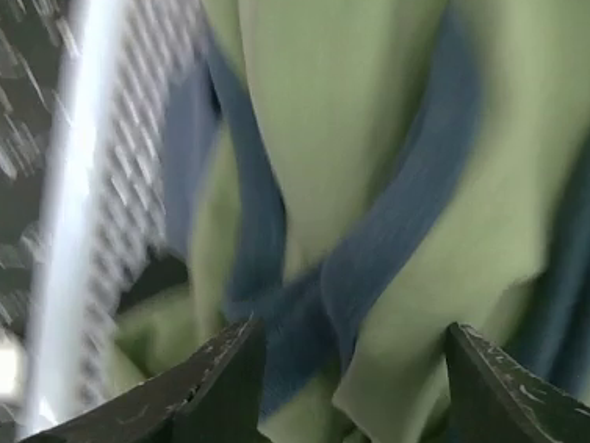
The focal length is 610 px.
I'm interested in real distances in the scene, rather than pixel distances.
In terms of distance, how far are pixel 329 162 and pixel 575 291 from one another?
0.074 m

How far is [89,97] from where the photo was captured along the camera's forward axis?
24.2 cm

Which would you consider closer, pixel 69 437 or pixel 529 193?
pixel 69 437

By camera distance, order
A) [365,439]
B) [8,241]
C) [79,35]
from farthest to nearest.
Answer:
[8,241], [79,35], [365,439]

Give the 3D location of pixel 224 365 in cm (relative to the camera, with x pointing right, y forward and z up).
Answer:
(-1.2, 10.9, -2.6)

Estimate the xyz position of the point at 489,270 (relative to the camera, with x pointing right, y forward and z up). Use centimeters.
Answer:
(4.6, 14.1, -1.2)

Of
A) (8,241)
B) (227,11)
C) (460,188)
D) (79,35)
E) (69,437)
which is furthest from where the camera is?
(8,241)

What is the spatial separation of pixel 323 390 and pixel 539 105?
9.5cm

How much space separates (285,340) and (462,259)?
0.054 m

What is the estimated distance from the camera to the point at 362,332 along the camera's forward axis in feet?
0.482

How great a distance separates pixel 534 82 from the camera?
0.148 meters

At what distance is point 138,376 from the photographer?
20.2cm

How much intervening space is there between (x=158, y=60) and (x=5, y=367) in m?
0.182

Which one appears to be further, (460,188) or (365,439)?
(365,439)

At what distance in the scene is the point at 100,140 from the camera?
0.798 feet

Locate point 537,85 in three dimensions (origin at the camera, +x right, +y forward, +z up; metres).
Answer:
(0.061, 0.149, 0.034)

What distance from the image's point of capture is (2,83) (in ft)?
1.205

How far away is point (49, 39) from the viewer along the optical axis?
0.365 m

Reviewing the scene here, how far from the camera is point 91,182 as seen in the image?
241 mm

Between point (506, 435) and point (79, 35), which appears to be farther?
point (79, 35)

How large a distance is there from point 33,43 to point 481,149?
304 millimetres

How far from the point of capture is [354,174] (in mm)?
167

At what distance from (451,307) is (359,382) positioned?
3.0cm
